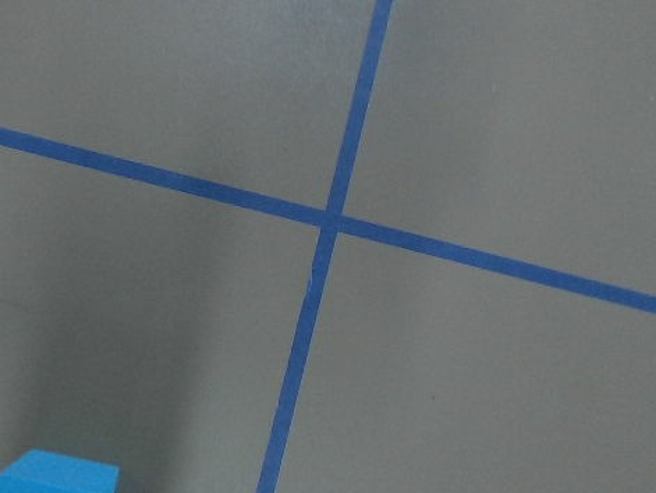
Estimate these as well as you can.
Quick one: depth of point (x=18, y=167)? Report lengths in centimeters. 36.9 cm
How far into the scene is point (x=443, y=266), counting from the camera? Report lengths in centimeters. 39.9 cm
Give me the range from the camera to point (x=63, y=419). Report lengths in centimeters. 36.0 cm
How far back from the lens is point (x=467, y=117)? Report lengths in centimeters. 40.9 cm
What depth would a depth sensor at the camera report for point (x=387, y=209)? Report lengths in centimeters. 39.7 cm
